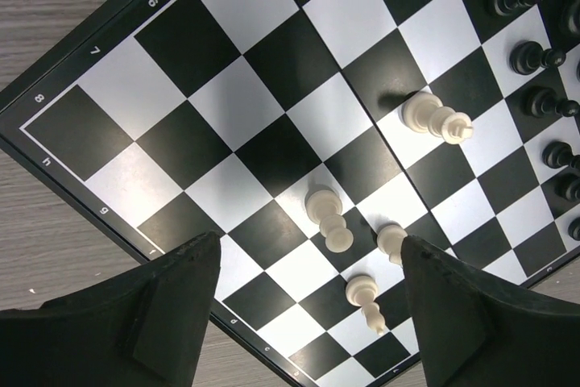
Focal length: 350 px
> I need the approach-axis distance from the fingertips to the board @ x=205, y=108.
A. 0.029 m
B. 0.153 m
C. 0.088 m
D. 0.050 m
D.
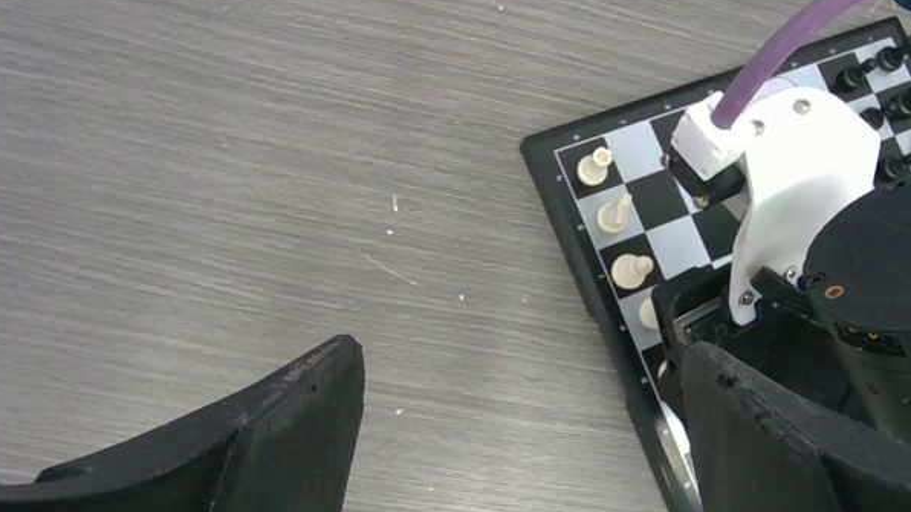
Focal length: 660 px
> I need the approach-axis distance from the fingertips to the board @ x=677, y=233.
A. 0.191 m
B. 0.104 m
A.
